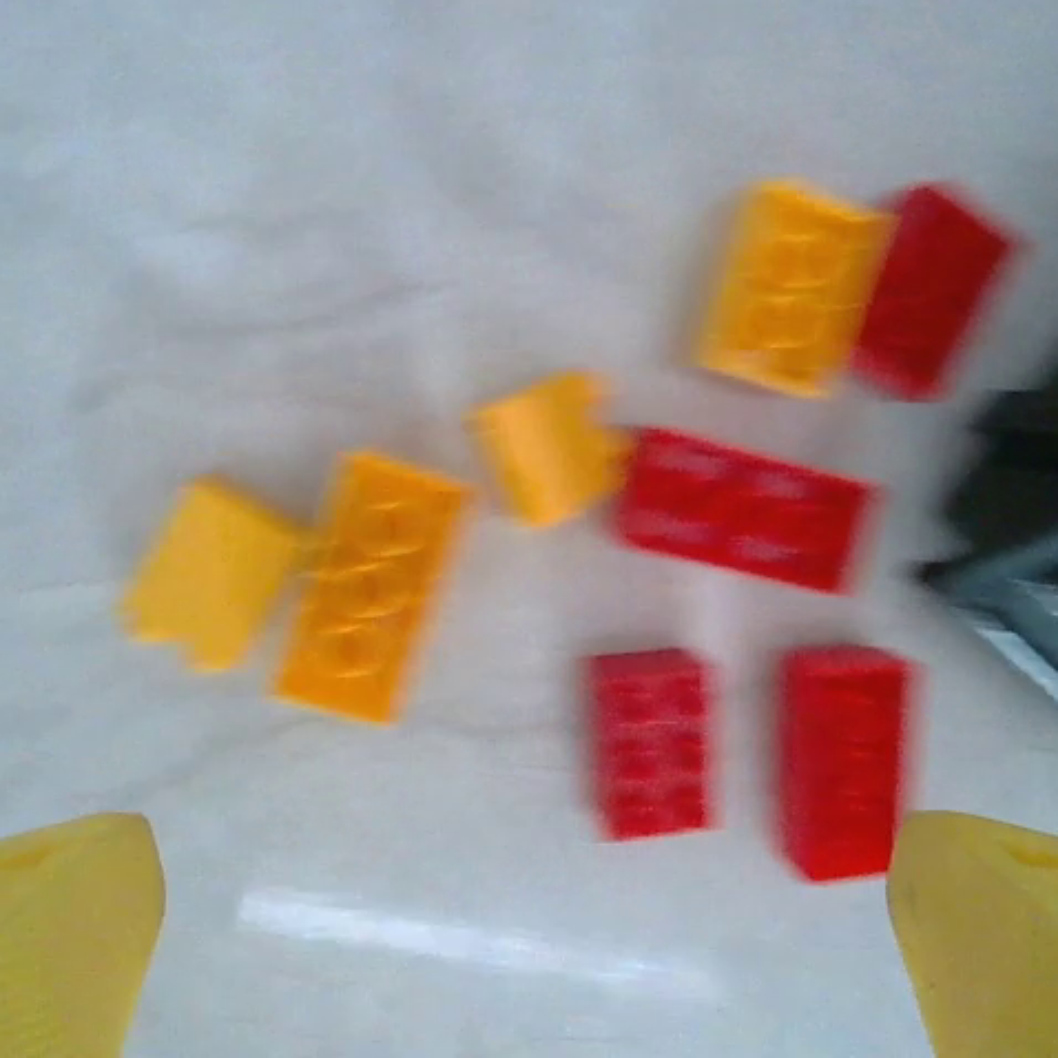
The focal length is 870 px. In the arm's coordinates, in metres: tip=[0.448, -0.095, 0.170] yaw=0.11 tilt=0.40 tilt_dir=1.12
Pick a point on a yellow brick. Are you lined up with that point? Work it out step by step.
Yellow brick: at (390, 525)
Going straight down, the gripper lands at: (411, 617)
Offset right in the image ≈ -0.004 m
Offset up in the image ≈ 0.023 m
Image right, in the arm's axes = (cos(yaw), sin(yaw)) = (cos(0.11), sin(0.11)) = (0.994, 0.110)
Image up, in the arm's axes = (-sin(yaw), cos(yaw)) = (-0.110, 0.994)
Move = offset right × image right + offset up × image up = -0.004 × (0.994, 0.110) + 0.023 × (-0.110, 0.994) = (-0.007, 0.022) m
New position = tip + move = (0.448, -0.095) + (-0.007, 0.022) = (0.441, -0.073) m
Length of the move = √((-0.007)² + 0.022²) = 0.023 m
Lined up (within 0.02 m)? 0.023 ≥ 0.02, so no
